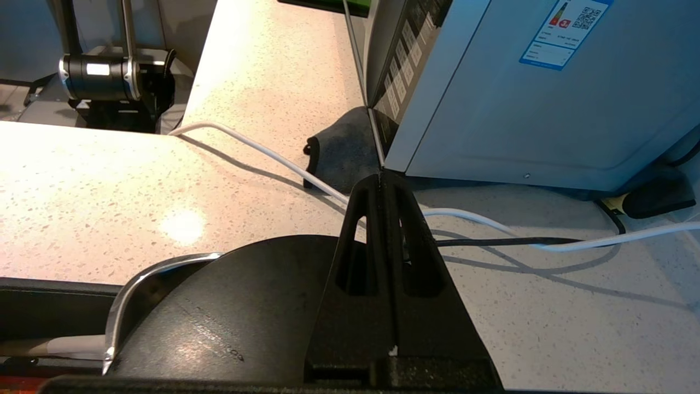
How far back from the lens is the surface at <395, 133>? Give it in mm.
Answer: 353
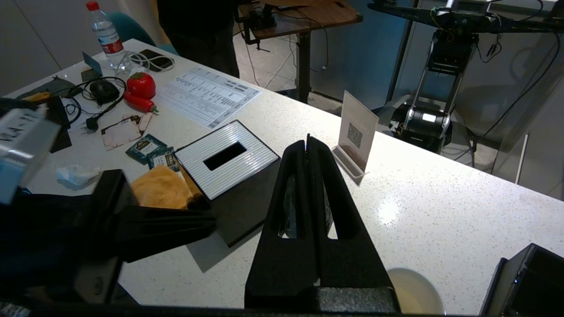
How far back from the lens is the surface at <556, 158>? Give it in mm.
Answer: 804
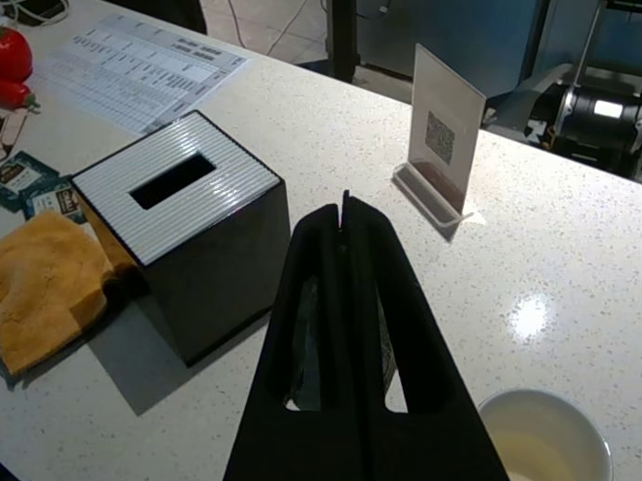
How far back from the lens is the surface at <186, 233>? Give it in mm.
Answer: 449
